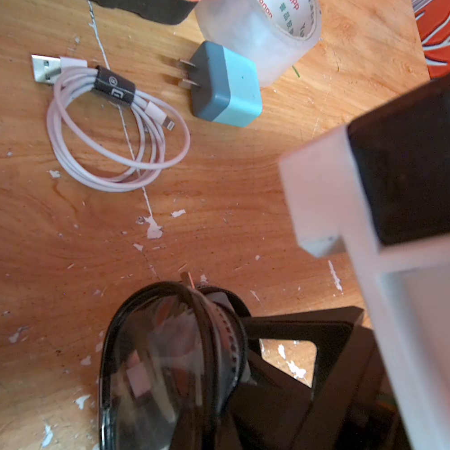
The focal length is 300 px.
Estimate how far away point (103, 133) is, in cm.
17.2
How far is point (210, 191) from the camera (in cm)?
20.7
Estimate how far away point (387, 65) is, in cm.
42.1
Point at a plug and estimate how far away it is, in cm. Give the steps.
Location: (220, 81)
Endpoints: (180, 84), (258, 83)
Apparent size = √((258 - 180)² + (84 - 83)²) = 78 px
Actual size ≈ 5.5 cm
Distance from the camera = focal length × actual size / apparent size = 300 × 5.5 / 78 = 21.2 cm
